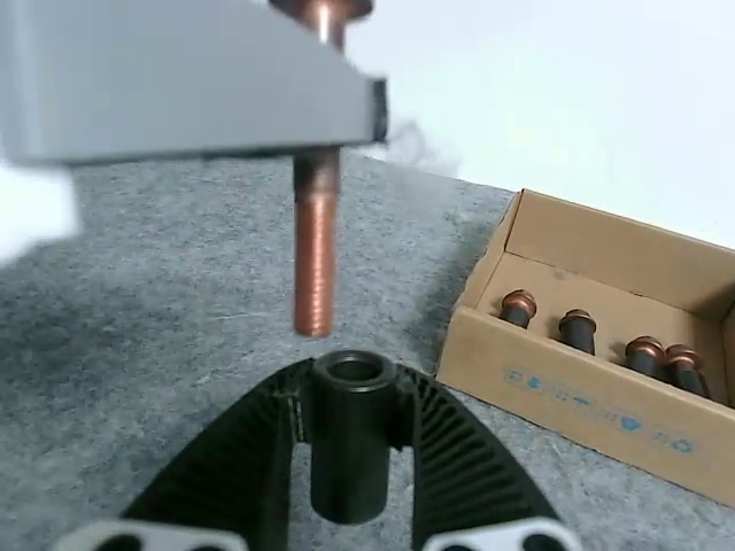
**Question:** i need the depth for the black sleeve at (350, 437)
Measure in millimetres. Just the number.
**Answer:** 111

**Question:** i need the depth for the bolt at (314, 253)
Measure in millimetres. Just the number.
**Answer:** 99

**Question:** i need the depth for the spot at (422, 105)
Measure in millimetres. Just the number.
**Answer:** 470

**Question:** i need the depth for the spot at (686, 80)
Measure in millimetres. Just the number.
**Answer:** 387

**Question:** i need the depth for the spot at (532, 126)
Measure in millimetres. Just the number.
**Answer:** 446

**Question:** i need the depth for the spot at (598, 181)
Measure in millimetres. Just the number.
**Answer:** 448

